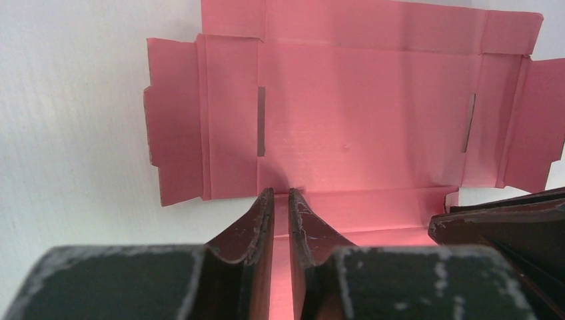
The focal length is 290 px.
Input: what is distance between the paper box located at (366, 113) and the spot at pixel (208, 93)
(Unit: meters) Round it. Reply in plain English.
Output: It comes to 0.08 m.
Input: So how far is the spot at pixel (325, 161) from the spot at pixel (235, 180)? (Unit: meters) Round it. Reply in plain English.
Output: They're about 0.05 m apart.
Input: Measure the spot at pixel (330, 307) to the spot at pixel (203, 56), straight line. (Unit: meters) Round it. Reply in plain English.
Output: Straight line: 0.12 m.
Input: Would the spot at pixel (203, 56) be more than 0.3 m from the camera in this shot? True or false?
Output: false
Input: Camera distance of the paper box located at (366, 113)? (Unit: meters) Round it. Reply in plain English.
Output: Close to 0.15 m.
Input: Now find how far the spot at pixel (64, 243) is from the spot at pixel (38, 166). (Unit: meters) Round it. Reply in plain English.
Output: ~0.04 m
